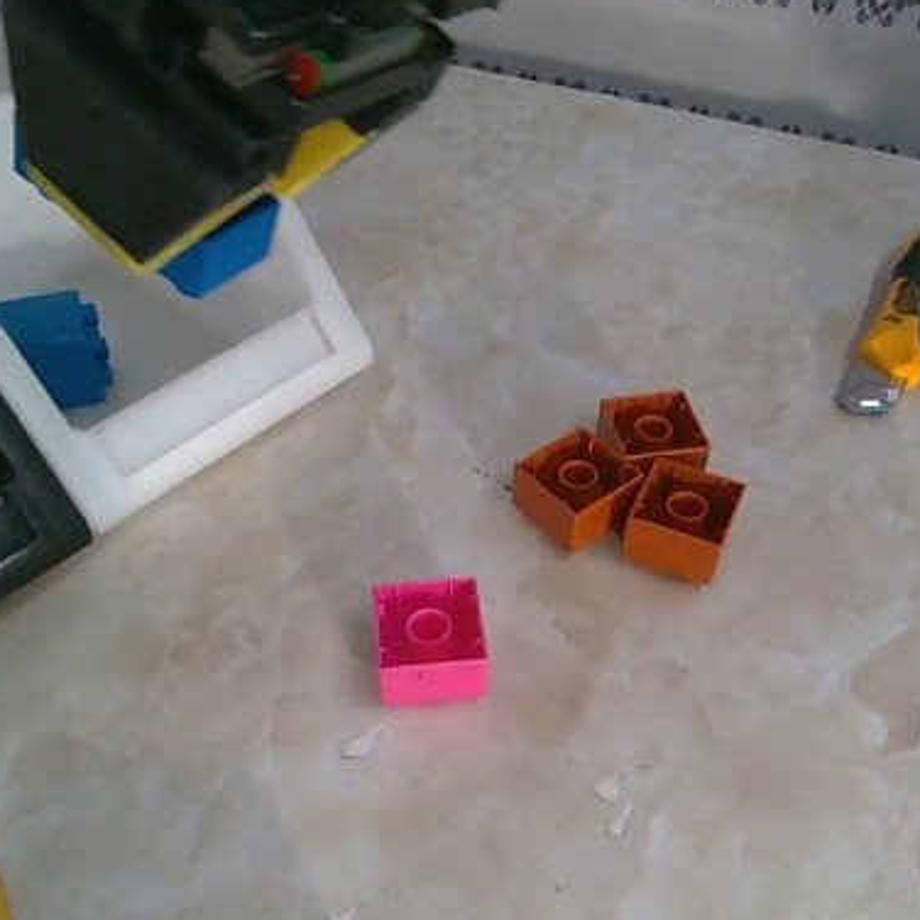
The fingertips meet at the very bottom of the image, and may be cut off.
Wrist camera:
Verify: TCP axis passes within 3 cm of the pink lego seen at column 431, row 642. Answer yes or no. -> No.
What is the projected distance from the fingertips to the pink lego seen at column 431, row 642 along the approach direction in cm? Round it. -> About 17 cm.
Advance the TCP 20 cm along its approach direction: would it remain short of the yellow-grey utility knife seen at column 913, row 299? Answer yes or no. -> Yes.
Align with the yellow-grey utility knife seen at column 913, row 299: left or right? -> Right.
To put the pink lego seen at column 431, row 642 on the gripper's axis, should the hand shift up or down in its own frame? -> Down.
